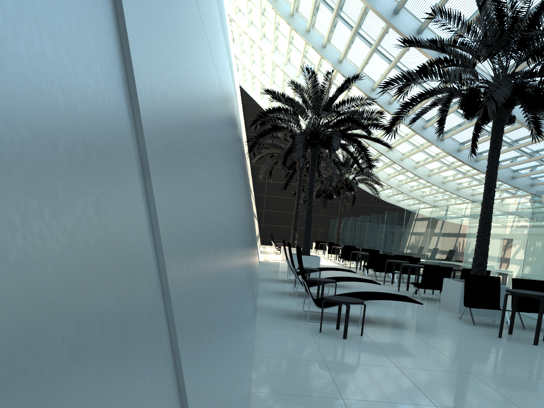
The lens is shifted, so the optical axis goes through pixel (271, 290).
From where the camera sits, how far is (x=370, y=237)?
2360 cm

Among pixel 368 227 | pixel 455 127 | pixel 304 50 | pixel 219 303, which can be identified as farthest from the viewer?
pixel 368 227

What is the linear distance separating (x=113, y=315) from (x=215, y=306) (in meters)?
1.47

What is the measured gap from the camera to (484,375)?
5.13 meters

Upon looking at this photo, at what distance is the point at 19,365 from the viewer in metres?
0.55

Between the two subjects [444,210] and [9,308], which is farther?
[444,210]

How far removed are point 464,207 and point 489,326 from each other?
6.47 metres

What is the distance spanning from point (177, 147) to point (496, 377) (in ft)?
15.1

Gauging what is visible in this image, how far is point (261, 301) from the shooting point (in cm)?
899

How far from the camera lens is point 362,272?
18.6m

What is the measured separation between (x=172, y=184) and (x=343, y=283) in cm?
1246

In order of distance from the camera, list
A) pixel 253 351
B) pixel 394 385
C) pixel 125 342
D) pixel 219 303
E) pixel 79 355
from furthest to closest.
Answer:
pixel 253 351, pixel 394 385, pixel 219 303, pixel 125 342, pixel 79 355

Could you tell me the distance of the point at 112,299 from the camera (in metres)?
0.90

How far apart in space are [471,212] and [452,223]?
7.69 ft

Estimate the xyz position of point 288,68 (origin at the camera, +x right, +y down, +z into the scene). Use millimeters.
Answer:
(949, -12561, 26278)

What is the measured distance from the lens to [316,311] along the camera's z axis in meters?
8.44

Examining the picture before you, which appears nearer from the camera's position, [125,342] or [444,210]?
[125,342]

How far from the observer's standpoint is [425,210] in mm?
17129

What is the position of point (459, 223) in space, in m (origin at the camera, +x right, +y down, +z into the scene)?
(5.69, -2.01, 14.03)

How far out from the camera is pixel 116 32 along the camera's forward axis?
3.93 feet

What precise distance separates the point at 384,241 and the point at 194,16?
18299 mm

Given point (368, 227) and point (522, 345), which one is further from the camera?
point (368, 227)

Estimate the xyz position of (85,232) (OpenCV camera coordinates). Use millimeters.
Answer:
(-325, -100, 807)
